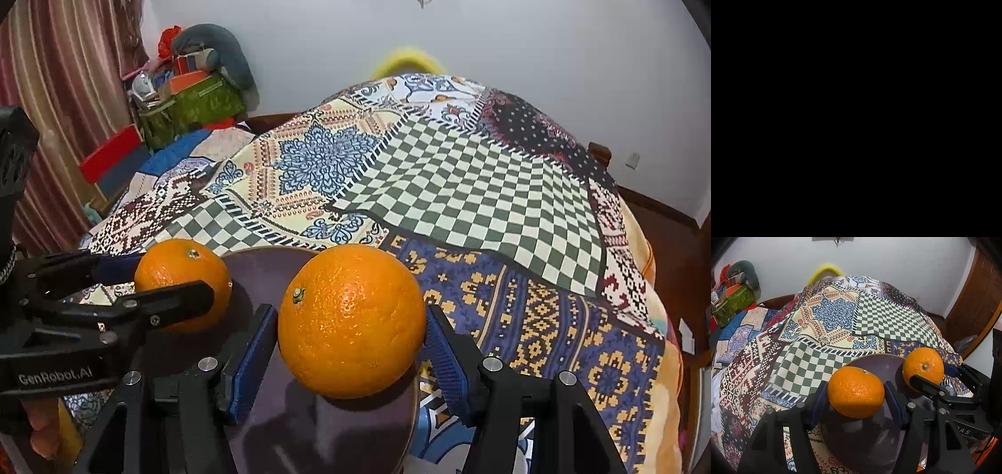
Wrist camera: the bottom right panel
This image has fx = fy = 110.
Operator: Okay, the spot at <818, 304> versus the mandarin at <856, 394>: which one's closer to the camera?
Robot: the mandarin at <856, 394>
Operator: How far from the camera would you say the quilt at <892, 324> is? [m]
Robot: 0.292 meters
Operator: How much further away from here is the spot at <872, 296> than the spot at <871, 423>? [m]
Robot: 0.222 meters
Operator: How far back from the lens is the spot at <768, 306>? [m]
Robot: 0.527 meters
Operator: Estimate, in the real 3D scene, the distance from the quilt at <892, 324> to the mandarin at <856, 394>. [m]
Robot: 0.253 meters
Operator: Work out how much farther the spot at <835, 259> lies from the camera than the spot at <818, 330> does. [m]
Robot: 0.600 meters
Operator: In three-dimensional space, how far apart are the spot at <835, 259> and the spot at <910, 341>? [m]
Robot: 1.153 meters
